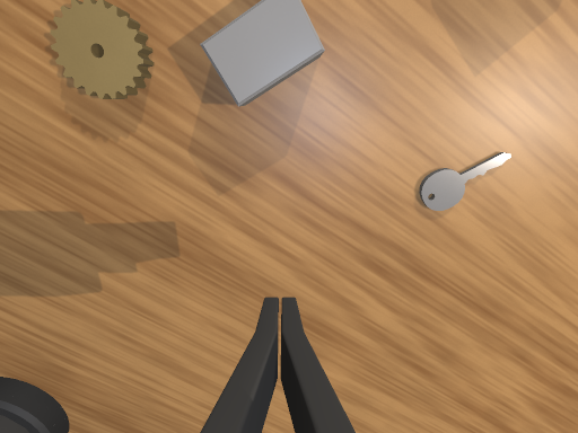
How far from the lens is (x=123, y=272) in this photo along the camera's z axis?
20.2cm

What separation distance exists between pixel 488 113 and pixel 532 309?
144mm

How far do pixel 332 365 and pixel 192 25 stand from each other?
0.238 m

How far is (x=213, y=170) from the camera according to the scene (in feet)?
0.583

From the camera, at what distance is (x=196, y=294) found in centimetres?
20.9

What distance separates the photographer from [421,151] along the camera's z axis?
17.4 centimetres

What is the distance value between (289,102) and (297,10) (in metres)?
0.045

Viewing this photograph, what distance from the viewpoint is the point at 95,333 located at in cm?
22.1

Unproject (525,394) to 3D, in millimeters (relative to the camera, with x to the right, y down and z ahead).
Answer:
(188, 141, 243)

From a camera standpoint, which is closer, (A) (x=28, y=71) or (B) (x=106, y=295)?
(A) (x=28, y=71)

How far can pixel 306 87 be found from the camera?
16.2 centimetres

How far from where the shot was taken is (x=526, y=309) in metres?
0.213

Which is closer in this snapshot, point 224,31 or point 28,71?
point 224,31

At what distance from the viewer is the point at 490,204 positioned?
0.608 feet

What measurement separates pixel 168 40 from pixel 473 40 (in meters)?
0.153

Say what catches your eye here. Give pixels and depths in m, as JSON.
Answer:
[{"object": "gear", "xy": [86, 50], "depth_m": 0.144}, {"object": "key", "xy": [454, 183], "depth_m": 0.177}, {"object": "block", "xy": [263, 47], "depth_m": 0.131}]

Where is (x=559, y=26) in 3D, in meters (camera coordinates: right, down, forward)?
(0.134, -0.094, 0.152)

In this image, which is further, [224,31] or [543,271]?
[543,271]
